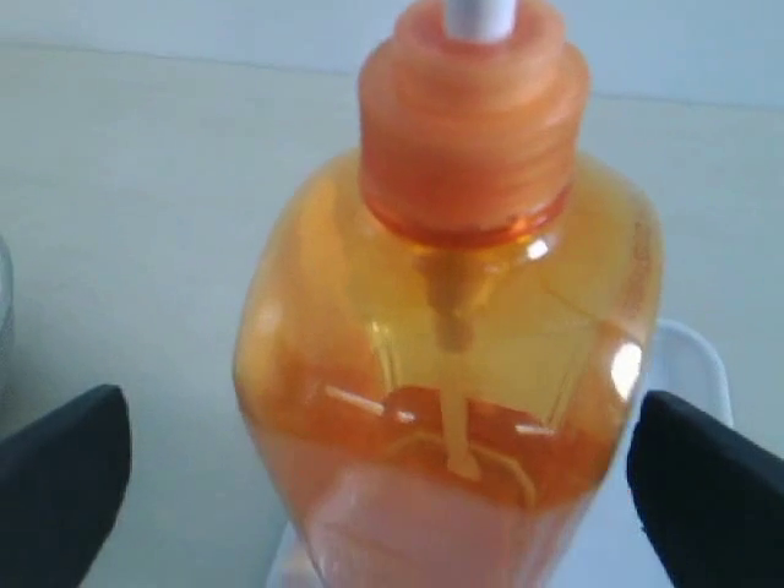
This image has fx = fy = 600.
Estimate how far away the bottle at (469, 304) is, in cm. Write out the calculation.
Physical size ≈ 24.7 cm
Edges: (271, 237), (643, 364)
Size in pixels = sqrt((643 - 271)^2 + (364 - 237)^2) = 393 px
Distance = focal length * physical size / size in pixels = 600 * 24.7 / 393 = 37.7 cm
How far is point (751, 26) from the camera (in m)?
0.439
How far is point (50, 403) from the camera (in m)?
0.335
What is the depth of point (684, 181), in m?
0.439
